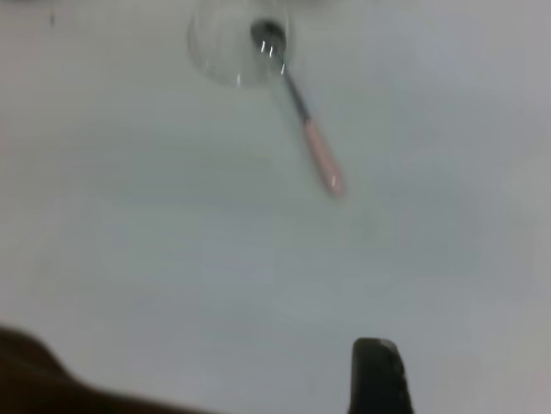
For this image, determine the depth of the point at (313, 107).
52.8 centimeters.

The point at (126, 299) from the point at (213, 190), distance?
10.0 centimeters.

In three-dimensional space, how far apart are the point at (313, 107) and the point at (200, 282)?
16.4 centimeters.

i need the depth for the point at (163, 328)
45.8 centimeters.

From the camera, how far is the point at (213, 190)?
49.8 centimeters.

Depth of the point at (162, 259) from the viewer?
47.6 centimeters.

dist the point at (163, 328) to the point at (162, 259)?
4.9 centimeters.

